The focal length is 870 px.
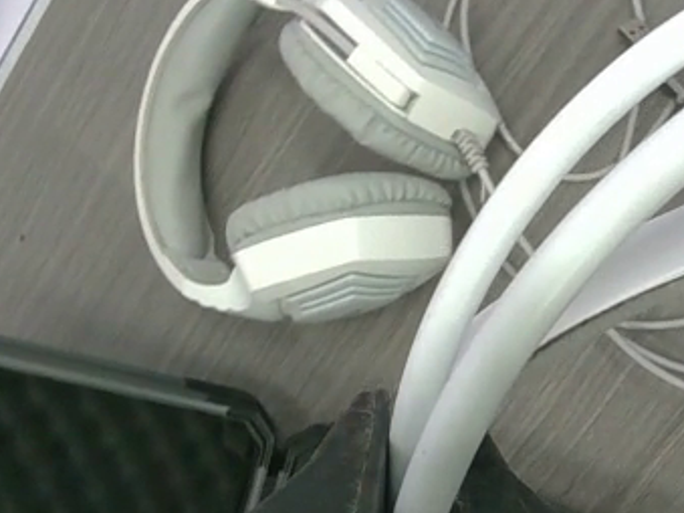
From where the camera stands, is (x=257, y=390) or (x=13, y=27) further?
(x=13, y=27)

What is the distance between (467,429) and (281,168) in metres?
0.418

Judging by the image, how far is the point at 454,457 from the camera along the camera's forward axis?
3.83 inches

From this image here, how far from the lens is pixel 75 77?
589mm

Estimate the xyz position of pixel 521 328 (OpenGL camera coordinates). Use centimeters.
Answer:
(2.0, -0.8, -9.5)

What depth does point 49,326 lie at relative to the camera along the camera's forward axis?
0.581m

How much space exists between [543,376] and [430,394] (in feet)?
1.082

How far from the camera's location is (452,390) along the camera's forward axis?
0.099 m

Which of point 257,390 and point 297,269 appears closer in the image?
point 297,269

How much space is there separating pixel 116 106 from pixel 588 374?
339 millimetres

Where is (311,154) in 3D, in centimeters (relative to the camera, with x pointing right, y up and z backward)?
(-1.5, 5.6, -49.8)

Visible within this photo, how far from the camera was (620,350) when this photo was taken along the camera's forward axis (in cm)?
40.5

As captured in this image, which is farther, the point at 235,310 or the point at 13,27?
the point at 13,27

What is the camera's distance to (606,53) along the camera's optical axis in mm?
422

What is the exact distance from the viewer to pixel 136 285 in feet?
1.804

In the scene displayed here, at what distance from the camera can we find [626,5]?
41.9 centimetres

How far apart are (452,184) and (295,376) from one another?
139 mm

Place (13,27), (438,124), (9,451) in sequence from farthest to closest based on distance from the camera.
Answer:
1. (13,27)
2. (9,451)
3. (438,124)

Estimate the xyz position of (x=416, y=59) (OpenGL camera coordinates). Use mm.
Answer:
(33, 83, -375)

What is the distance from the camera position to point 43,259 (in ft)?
1.931

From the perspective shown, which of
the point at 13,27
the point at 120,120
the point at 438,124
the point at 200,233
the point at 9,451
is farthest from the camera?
the point at 13,27

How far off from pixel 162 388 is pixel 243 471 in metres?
0.059

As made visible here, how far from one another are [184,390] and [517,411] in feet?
0.537
